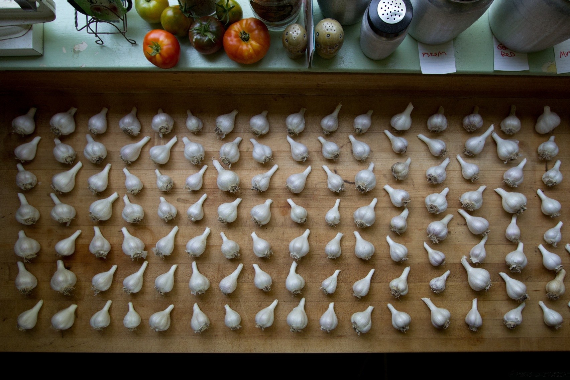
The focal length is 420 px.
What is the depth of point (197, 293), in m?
0.724
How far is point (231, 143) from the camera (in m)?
0.745
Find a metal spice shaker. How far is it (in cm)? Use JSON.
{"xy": [385, 23], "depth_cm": 56.7}
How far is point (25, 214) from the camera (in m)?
0.725
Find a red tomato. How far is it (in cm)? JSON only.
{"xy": [246, 41], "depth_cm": 61.9}
